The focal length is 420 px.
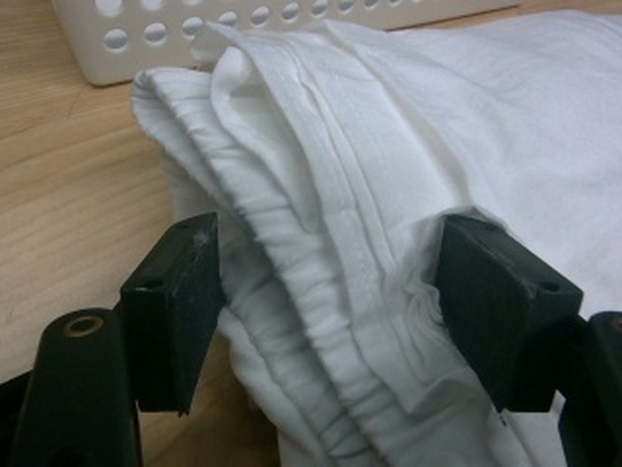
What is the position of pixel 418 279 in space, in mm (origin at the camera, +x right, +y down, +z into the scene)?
(24, 10, 97)

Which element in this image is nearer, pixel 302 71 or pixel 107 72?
pixel 302 71

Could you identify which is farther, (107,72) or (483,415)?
(107,72)

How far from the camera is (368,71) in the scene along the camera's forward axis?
11.7 centimetres

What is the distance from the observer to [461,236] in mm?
90

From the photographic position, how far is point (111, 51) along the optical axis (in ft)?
0.511

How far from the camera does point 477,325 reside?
84mm

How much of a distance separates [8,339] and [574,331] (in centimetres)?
13.9

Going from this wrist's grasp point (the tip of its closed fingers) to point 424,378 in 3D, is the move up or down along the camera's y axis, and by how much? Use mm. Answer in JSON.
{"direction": "down", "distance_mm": 22}

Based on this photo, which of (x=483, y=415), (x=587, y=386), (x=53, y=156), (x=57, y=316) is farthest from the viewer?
(x=53, y=156)

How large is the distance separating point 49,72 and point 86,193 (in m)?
0.063

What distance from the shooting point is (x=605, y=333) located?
0.216ft

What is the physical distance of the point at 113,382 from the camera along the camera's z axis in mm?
54

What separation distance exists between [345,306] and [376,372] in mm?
15

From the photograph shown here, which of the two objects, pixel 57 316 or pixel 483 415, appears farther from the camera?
pixel 57 316

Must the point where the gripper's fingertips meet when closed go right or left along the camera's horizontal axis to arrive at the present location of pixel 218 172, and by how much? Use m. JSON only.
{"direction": "left", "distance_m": 0.025}

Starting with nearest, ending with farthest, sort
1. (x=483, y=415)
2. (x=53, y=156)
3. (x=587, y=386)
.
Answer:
(x=587, y=386)
(x=483, y=415)
(x=53, y=156)

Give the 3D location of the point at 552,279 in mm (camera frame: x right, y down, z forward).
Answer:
(41, 8, 73)

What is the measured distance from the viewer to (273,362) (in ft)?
0.302

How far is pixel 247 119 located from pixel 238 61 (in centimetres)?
1.5

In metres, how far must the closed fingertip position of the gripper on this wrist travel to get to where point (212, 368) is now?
0.047

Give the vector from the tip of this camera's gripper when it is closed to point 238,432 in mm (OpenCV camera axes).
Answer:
(-25, 49, 5)

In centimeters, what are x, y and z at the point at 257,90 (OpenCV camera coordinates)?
(-1.3, -3.4, 10.1)

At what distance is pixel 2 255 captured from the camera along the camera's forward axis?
0.419 ft

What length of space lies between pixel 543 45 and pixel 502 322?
0.537 ft

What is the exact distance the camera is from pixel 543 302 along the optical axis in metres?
0.070

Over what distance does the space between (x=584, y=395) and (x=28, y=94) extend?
19.7cm
